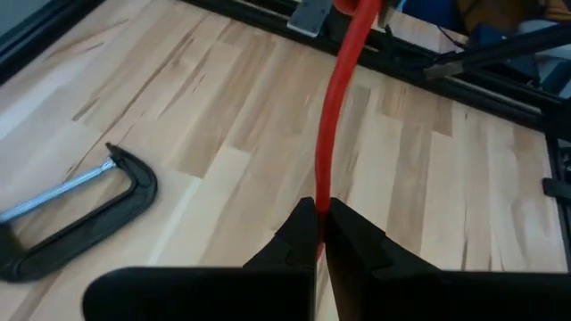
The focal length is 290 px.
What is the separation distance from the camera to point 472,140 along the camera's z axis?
1.386 ft

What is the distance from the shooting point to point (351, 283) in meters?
0.068

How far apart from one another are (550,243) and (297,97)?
37.4cm

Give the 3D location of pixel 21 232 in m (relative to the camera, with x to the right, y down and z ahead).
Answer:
(-0.253, 0.066, 0.272)

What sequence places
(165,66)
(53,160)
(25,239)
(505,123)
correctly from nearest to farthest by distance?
(25,239) → (53,160) → (165,66) → (505,123)

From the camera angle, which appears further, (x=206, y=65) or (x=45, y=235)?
(x=206, y=65)

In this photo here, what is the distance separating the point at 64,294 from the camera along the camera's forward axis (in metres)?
0.256

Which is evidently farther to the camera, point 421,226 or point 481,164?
point 481,164

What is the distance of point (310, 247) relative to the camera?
67mm

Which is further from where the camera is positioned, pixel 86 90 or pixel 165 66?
pixel 165 66

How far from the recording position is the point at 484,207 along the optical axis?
37.0 centimetres

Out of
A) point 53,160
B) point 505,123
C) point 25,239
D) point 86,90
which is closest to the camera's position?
point 25,239

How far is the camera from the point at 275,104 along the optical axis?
396 millimetres

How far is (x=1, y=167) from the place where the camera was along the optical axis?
0.984 ft

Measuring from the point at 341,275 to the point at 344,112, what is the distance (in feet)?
1.160

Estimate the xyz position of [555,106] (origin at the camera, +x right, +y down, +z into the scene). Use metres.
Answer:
(0.415, -0.088, 0.444)

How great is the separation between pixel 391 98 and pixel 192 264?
13.94 inches

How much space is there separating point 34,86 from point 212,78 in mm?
214

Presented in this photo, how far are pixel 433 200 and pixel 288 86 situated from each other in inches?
9.73

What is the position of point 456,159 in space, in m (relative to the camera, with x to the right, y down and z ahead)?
(0.235, -0.006, 0.401)

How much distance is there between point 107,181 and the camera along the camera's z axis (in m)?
0.308

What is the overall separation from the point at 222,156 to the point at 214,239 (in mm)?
99

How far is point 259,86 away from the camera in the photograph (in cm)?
40.8
